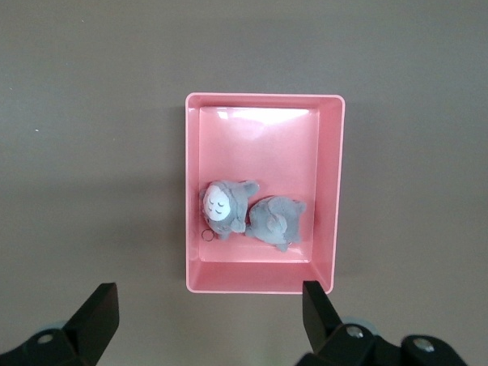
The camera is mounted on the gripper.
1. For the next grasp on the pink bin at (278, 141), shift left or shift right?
Right.
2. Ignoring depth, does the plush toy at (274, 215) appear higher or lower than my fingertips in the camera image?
Higher.
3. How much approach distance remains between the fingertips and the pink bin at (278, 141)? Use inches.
16.7 in.
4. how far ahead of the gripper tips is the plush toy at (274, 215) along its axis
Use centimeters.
35.1 cm.
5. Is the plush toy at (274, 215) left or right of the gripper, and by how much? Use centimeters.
8.7 cm right.
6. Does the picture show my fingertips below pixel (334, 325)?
No.
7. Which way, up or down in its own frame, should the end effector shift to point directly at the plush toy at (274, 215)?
Down.
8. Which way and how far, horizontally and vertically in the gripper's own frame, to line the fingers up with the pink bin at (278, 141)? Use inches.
4.1 in right, 2.7 in up.
